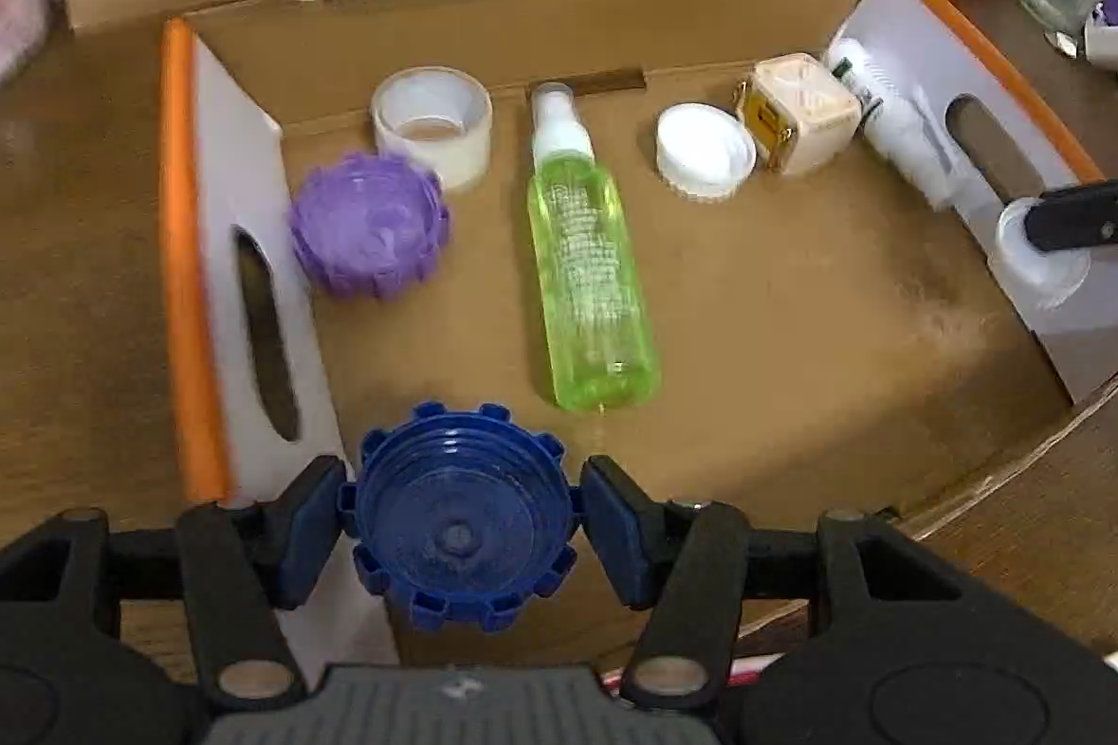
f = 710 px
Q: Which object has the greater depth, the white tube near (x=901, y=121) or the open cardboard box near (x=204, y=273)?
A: white tube
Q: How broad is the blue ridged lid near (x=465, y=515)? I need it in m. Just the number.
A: 0.047
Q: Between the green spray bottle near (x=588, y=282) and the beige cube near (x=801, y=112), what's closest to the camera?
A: green spray bottle
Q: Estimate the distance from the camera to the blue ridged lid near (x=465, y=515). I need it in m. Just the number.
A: 0.148
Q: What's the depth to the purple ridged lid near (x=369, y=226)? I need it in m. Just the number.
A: 0.233
